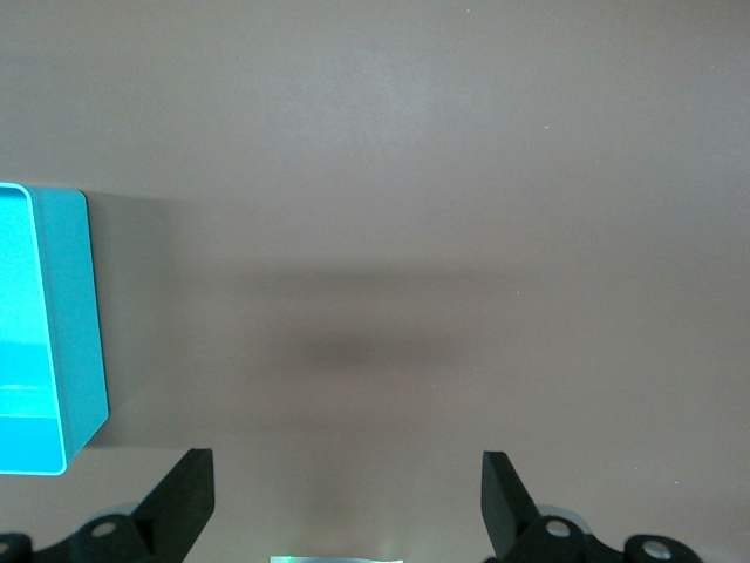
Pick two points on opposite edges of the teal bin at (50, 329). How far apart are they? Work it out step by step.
True size ≈ 32.4 cm
Edge pixels: (53, 189), (53, 474)
Size in the image = 474 - 189 = 285 px
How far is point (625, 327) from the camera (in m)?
0.570
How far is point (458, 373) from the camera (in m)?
0.587
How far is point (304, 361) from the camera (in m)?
0.583
